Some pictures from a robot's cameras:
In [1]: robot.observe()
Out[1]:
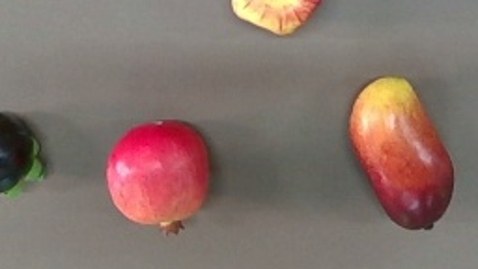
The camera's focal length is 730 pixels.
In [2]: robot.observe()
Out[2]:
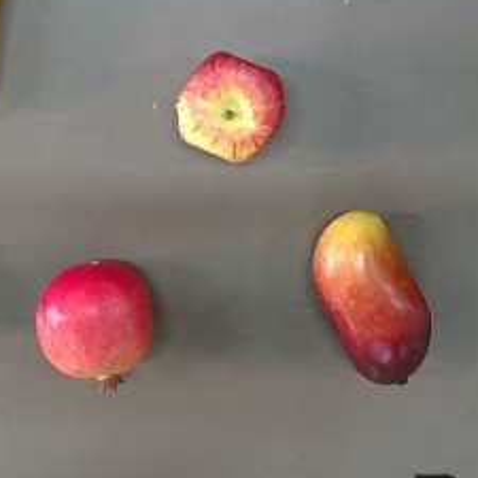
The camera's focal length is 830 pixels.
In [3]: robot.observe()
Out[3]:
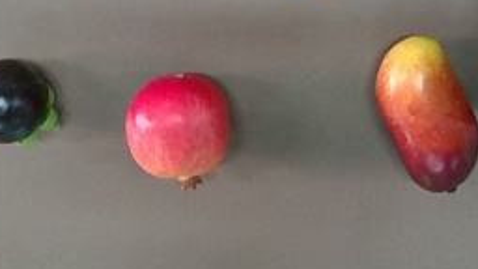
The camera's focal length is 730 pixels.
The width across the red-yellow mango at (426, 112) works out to 2.4 inches.
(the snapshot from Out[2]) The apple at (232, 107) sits 19.5 inches from the camera.
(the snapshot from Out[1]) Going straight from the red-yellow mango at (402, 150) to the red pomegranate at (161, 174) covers 6.9 inches.
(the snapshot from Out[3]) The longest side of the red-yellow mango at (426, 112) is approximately 4.5 inches.
